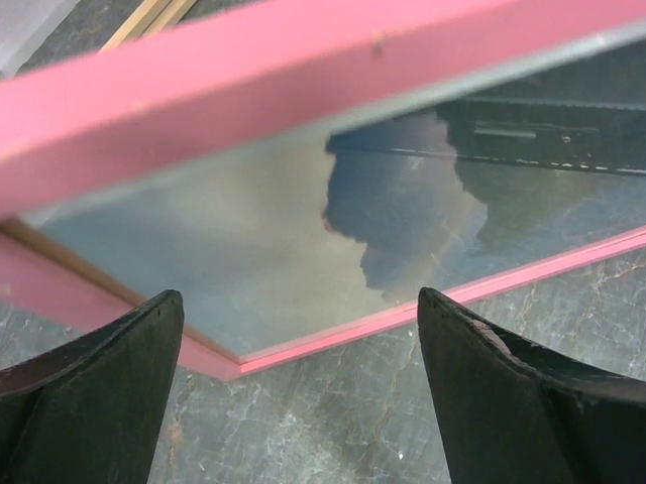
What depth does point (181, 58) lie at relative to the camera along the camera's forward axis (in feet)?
0.338

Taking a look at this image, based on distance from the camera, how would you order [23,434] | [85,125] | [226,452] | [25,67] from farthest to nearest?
[25,67] → [226,452] → [85,125] → [23,434]

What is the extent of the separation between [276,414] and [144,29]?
0.402m

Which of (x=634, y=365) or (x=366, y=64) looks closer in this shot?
(x=366, y=64)

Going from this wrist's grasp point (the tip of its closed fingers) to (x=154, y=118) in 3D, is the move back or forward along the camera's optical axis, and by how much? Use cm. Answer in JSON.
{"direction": "back", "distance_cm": 4.7}

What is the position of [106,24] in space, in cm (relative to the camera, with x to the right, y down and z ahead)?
(-23.6, -23.7, 46.2)

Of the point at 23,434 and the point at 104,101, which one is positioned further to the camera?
the point at 104,101

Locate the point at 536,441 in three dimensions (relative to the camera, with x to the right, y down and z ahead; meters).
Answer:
(0.036, 0.034, 0.074)

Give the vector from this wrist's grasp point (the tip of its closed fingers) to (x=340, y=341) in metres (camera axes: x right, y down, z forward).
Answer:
(0.024, 0.071, 0.247)

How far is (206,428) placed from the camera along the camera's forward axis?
1.261 ft

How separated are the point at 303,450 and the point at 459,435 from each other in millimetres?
309

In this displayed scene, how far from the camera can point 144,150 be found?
0.358 ft

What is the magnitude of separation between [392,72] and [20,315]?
43.5 cm

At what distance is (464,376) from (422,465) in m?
0.324

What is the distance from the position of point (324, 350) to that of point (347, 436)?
0.251ft

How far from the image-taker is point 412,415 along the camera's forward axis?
0.388 m

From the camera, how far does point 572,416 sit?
0.064 metres

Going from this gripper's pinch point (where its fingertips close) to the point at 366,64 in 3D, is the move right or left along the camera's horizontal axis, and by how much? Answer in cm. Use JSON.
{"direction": "right", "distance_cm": 1.9}

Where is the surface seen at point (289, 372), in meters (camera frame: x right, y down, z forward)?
(-0.031, 0.119, 0.394)

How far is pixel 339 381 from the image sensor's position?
393 millimetres

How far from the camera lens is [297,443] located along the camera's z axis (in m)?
0.383

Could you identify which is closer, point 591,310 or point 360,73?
point 360,73

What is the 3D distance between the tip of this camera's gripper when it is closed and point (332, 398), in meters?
0.271

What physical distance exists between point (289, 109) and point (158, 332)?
0.071 metres

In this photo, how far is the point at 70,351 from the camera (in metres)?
0.090

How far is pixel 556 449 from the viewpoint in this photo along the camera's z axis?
0.068 m

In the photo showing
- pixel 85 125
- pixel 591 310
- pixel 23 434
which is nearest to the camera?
pixel 23 434
